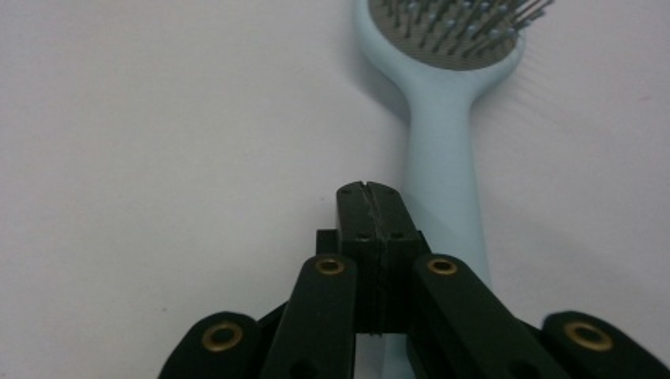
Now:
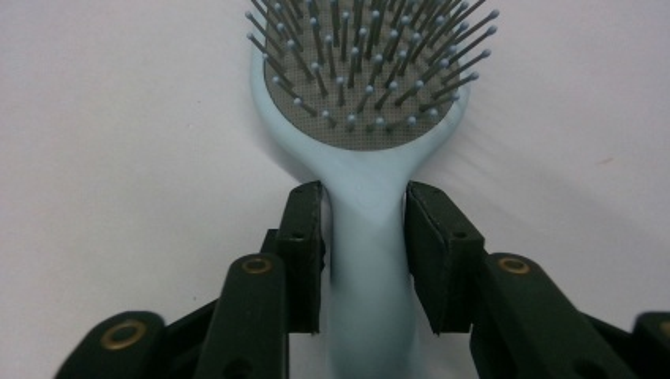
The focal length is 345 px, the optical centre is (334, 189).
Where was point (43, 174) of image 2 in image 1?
[183, 105]
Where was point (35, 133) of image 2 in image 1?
[174, 75]
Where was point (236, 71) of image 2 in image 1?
[339, 33]
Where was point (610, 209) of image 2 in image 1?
[657, 134]
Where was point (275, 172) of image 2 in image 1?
[381, 106]
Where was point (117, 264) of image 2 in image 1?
[253, 174]
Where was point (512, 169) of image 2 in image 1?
[572, 106]
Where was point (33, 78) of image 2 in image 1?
[170, 35]
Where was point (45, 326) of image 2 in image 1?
[194, 221]
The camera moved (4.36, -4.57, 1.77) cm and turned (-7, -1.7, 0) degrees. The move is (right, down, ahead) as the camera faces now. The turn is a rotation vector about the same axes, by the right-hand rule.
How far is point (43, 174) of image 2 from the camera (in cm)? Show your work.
In image 1: (183, 105)
Lens distortion: small
With the camera's turn undone = (183, 105) rotated by (7, 1.7, 0) degrees = (190, 60)
Shift in x = 190 - 43 = 147 px
Pixels from centre = 190 - 334 = -144 px
Depth = (focal length * move right - pixels from centre * move ahead) / shift = (345 * 4.36 - (-144) * 1.77) / 147 = (1504.2 - (-254.88)) / 147 = 1759.08 / 147 = 12.0 cm
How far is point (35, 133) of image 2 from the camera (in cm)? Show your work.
In image 1: (174, 75)
Lens distortion: small
With the camera's turn undone = (174, 75) rotated by (7, 1.7, 0) degrees = (179, 28)
Shift in x = 179 - 35 = 144 px
Pixels from centre = 179 - 334 = -155 px
Depth = (focal length * move right - pixels from centre * move ahead) / shift = (345 * 4.36 - (-155) * 1.77) / 144 = (1504.2 - (-274.35)) / 144 = 1778.55 / 144 = 12.4 cm
